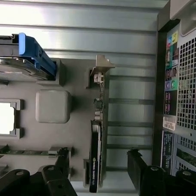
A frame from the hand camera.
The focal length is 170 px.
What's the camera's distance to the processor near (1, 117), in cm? Approximately 26.6cm.
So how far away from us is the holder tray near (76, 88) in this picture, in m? Approximately 0.283m.
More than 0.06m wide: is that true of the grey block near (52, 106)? Nope.
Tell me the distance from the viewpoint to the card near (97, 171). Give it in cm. Approximately 21.2cm.
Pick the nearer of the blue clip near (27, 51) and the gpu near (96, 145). The blue clip.
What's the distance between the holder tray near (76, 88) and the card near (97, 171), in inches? Approximately 5.4in.
